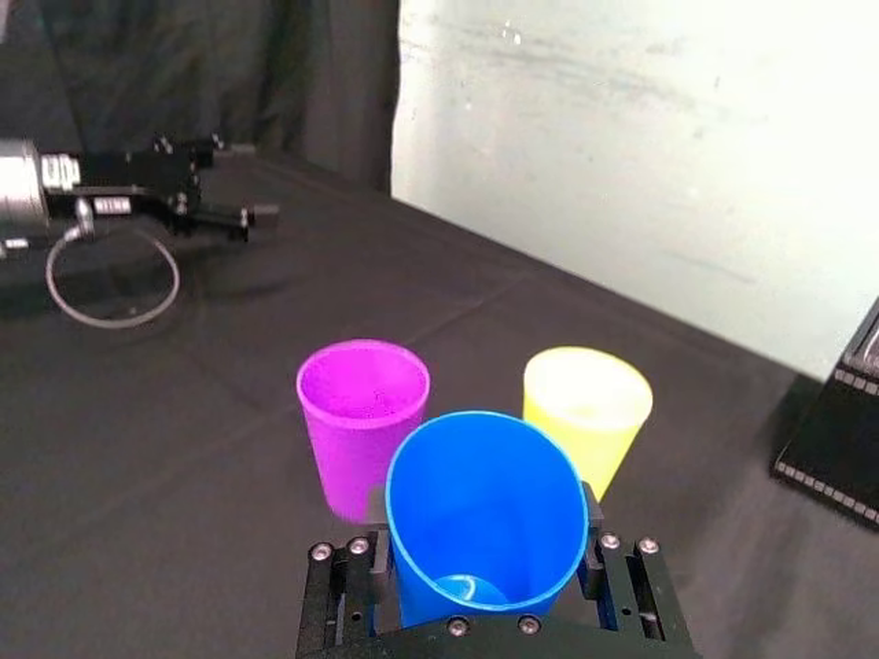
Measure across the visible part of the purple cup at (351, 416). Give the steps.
Real size ≈ 8.4 cm
Endpoints: (322, 490), (381, 341)
Size in the image = sqrt((381 - 322)^2 + (490 - 341)^2) = 160 px
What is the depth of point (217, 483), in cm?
30.2
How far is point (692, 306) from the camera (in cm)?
75.5
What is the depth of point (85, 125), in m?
0.713
